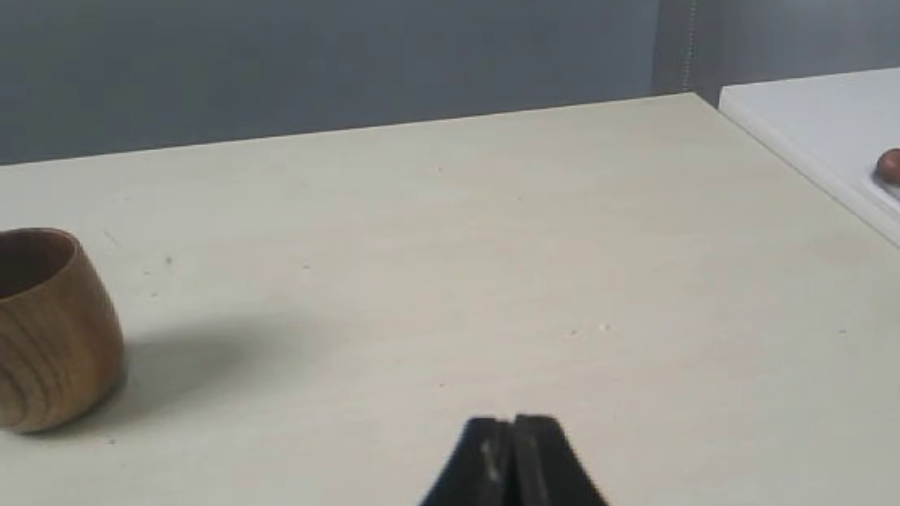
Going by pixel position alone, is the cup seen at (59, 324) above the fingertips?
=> yes
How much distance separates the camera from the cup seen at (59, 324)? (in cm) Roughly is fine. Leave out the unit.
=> 35
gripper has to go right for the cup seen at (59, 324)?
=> no
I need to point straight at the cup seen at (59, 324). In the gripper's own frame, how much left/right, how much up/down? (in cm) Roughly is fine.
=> left by 19, then down by 7
